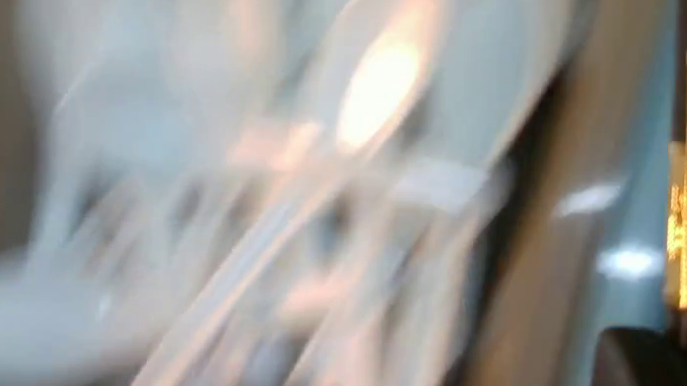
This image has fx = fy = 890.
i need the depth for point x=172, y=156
It's about 29.8 cm away.

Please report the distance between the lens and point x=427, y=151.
Roughly 27.7 cm from the viewpoint.

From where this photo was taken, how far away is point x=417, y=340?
Somewhere near 27.3 cm.

